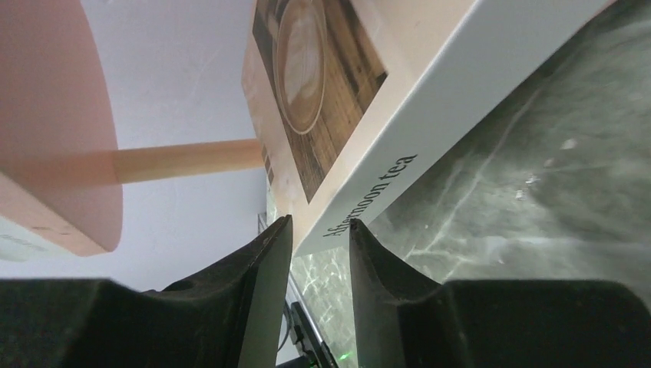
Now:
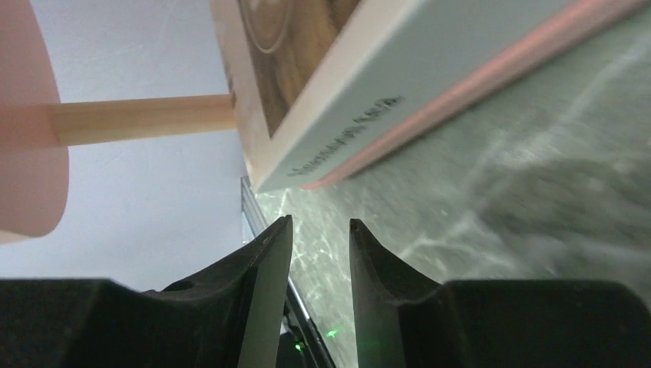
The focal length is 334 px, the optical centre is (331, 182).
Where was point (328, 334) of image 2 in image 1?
[342, 357]
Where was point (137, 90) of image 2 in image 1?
[170, 138]
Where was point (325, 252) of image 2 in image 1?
[335, 274]
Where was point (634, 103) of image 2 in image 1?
[531, 137]
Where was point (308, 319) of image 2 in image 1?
[322, 342]
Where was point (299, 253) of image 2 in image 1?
[312, 279]
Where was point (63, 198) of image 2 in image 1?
[121, 224]
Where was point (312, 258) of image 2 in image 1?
[324, 282]
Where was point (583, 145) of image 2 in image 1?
[508, 166]
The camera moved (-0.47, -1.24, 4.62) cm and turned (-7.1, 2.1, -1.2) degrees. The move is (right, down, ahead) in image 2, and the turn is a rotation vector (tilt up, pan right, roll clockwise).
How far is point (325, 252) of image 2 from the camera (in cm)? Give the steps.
Match in image 1: (335, 274)
Lens distortion: small
With the camera's turn undone = (335, 274) rotated by (7.1, -2.1, 1.2) degrees = (321, 231)
Parallax in y = 231 - 252 = -21 px
Pixels from centre = 231 - 182 = 49 px
Depth = (focal length * move down - pixels from centre * move ahead) / parallax = (334 * (-1.24) - 49 * 4.62) / (-21) = (-414.16 - 226.38) / (-21) = -640.54 / (-21) = 30.5 cm
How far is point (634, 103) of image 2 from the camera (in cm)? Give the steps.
Match in image 1: (531, 137)
Lens distortion: small
With the camera's turn undone = (531, 137) rotated by (7.1, -2.1, 1.2) degrees = (521, 99)
Parallax in x = 521 - 634 = -113 px
Pixels from centre = 521 - 331 = 190 px
Depth = (focal length * move right - pixels from centre * move ahead) / parallax = (334 * (-0.47) - 190 * 4.62) / (-113) = (-156.98 - 877.8) / (-113) = -1034.78 / (-113) = 9.2 cm
